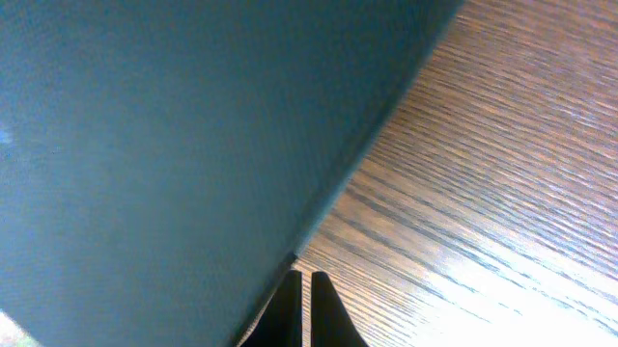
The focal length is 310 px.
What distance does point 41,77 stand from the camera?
146 millimetres

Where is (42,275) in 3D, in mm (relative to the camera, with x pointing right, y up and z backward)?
(-147, -58, -173)

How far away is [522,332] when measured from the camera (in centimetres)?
11.6

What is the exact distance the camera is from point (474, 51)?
0.103m

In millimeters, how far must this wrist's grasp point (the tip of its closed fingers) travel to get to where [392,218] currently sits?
47

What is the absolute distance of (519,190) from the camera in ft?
0.351

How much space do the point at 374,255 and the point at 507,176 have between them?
57 millimetres

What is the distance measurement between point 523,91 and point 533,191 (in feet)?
0.112

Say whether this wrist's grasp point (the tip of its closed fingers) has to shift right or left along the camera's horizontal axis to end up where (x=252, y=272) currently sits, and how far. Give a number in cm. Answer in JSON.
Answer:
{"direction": "left", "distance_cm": 2.3}

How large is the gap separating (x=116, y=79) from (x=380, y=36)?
113mm

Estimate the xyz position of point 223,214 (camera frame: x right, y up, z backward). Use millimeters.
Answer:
(-36, -18, -136)

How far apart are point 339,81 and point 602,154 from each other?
87 mm

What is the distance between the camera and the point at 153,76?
132 mm

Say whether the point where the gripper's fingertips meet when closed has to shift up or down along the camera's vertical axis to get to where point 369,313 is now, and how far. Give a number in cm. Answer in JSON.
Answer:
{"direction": "down", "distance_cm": 2.6}

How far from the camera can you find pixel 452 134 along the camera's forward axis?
11.0 cm

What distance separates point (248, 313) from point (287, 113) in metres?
0.089

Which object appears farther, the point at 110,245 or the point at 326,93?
the point at 110,245

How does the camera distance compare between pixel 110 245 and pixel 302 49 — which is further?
pixel 110 245

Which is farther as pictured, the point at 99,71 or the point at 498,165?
the point at 99,71

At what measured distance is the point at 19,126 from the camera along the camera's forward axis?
15.5 cm

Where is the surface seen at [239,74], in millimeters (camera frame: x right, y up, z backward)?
(-26, 38, -123)

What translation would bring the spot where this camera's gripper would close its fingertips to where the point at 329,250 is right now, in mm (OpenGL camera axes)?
(10, 2, -38)

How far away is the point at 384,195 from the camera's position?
12.1 cm

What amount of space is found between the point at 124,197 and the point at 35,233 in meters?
0.067

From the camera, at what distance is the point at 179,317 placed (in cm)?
14.9

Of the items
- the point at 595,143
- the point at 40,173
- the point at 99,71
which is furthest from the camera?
the point at 40,173

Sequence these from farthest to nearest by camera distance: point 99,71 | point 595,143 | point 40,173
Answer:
point 40,173 → point 99,71 → point 595,143
